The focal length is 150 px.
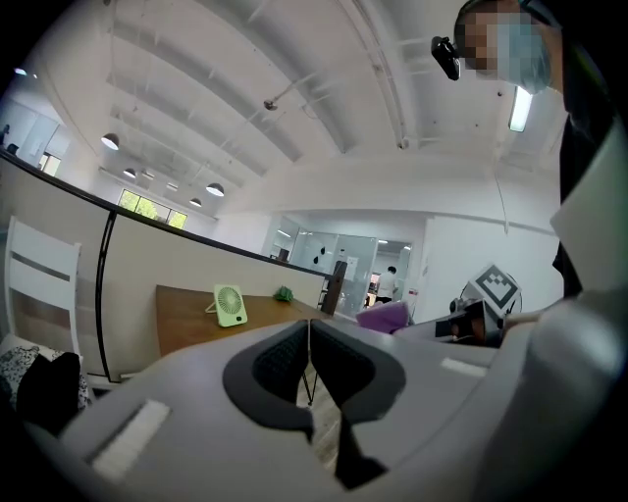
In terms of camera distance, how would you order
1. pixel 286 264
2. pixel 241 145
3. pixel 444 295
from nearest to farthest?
1. pixel 286 264
2. pixel 444 295
3. pixel 241 145

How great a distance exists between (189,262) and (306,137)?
3600mm

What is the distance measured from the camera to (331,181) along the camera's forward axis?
2932mm

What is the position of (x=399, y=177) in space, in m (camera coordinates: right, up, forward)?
(1.482, 1.172, 2.106)

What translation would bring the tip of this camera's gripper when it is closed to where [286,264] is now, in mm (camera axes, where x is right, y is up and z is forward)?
(-210, -78, 1087)

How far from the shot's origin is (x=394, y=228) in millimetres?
3702

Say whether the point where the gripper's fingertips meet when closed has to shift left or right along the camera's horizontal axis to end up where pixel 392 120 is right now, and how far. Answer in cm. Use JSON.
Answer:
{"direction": "right", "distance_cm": 122.4}

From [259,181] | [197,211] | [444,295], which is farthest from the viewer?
[197,211]

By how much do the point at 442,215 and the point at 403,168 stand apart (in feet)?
3.42

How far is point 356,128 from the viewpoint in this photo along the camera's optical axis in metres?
2.34

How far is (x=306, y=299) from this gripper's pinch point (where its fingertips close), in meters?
1.46

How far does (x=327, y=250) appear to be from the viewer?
190.63 inches

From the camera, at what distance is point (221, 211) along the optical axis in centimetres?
564.1

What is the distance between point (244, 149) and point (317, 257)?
4.06 metres

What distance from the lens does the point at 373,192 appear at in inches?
91.45

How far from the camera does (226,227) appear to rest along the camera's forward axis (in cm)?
518.8

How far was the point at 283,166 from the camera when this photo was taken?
13.563 ft

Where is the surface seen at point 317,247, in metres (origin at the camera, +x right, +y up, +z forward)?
(0.233, 0.024, 5.065)

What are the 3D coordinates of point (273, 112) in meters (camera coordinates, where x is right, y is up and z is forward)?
(-0.793, 2.901, 2.435)

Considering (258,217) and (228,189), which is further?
(228,189)

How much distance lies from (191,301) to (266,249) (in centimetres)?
365.8

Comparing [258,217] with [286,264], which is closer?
[286,264]

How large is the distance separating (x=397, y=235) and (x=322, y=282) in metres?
3.04

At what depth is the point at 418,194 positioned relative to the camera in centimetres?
186.8

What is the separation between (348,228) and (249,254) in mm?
3912

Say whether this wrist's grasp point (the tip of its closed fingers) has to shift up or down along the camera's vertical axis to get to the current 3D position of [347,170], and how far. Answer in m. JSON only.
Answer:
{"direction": "up", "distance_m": 1.656}

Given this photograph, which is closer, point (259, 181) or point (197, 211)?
point (259, 181)
